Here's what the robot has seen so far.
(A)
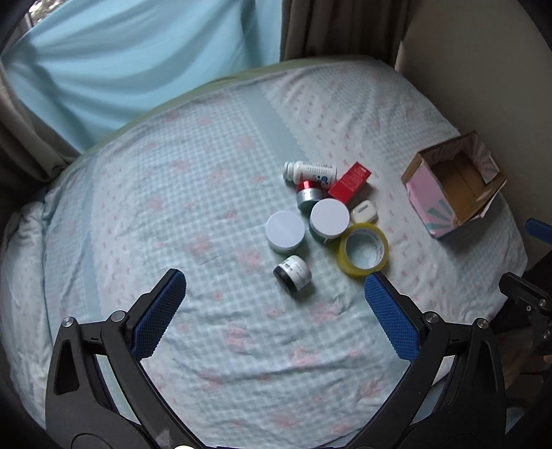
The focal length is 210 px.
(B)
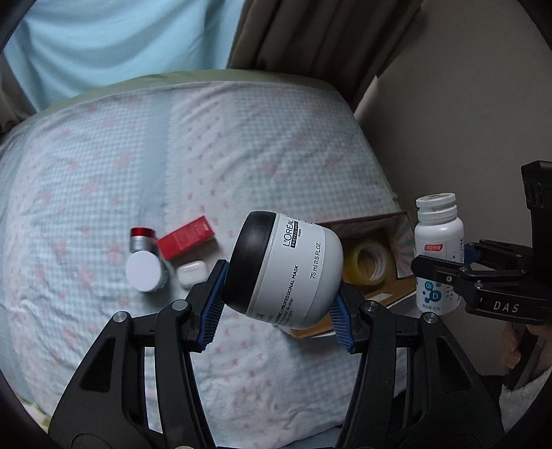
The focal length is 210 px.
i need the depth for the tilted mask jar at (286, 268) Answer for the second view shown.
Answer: I'd say 3.5 in.
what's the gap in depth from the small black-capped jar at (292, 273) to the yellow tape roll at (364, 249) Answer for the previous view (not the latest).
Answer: Estimated 2.1 in.
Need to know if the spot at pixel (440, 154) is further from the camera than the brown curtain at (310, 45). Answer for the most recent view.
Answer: no
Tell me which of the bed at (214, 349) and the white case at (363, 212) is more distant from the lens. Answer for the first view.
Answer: the white case
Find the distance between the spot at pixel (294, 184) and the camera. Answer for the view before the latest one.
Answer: It's about 17.5 in away.
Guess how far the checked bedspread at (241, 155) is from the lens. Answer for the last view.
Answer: Close to 18.4 in.
